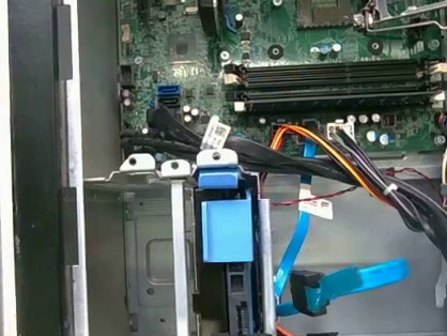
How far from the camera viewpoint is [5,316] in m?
0.336

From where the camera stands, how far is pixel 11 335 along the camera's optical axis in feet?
1.099

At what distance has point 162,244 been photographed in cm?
33.2

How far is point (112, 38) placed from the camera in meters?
0.311

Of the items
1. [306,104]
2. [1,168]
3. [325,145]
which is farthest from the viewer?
[1,168]

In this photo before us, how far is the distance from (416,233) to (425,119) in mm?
88

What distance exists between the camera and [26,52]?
6.68 inches

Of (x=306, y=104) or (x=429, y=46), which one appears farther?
(x=429, y=46)

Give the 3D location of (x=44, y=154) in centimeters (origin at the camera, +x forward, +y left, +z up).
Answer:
(16.7, 7.1, 0.5)

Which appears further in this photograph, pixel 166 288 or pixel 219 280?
pixel 166 288

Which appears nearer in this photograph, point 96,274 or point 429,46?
point 96,274

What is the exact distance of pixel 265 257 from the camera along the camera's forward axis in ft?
0.616

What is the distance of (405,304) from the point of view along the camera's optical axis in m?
0.327

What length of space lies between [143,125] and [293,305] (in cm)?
17.4

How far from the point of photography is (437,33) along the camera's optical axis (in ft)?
1.063

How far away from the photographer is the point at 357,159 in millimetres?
270

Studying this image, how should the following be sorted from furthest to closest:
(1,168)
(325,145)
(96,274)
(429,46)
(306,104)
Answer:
(1,168) → (429,46) → (306,104) → (325,145) → (96,274)

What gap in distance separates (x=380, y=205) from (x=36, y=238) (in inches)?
10.26

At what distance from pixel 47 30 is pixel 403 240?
0.289 meters

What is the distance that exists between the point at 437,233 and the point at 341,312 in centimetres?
12.0

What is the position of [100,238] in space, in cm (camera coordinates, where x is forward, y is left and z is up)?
(27.0, 7.9, -4.5)

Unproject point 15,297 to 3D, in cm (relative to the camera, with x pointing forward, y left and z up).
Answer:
(16.3, 8.2, -5.1)

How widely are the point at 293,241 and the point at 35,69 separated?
6.86 inches
